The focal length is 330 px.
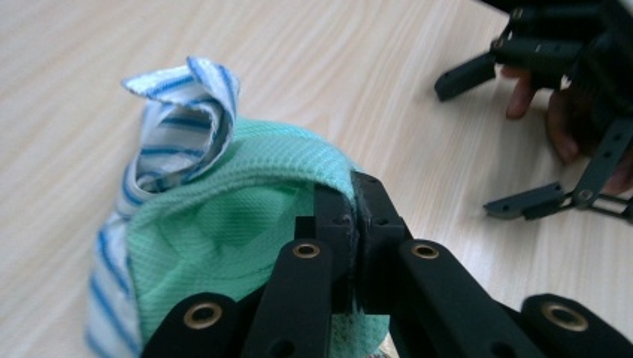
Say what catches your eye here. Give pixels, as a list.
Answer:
- mint-green mesh fabric garment [247,217]

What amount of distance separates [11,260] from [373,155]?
0.645ft

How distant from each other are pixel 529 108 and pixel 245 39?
0.750 feet

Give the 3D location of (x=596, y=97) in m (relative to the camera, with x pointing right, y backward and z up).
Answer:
(0.154, -0.177, 0.045)

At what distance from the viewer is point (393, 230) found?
0.257ft

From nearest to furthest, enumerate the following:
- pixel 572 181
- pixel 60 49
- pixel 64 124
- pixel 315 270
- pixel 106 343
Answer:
pixel 315 270 < pixel 106 343 < pixel 64 124 < pixel 60 49 < pixel 572 181

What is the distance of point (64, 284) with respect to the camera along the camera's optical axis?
0.15 metres

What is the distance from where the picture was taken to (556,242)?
0.20m

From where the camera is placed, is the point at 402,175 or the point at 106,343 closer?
the point at 106,343

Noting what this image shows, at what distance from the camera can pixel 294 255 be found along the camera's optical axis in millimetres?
69

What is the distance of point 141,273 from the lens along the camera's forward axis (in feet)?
0.46

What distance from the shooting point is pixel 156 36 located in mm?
225

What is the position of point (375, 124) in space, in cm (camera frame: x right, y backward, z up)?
(4.1, -22.4, 3.8)

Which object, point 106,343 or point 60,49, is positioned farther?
point 60,49

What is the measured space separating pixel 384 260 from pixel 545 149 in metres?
0.23

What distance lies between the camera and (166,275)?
0.490ft

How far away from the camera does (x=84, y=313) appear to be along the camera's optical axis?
142 mm

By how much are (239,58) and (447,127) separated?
157 mm
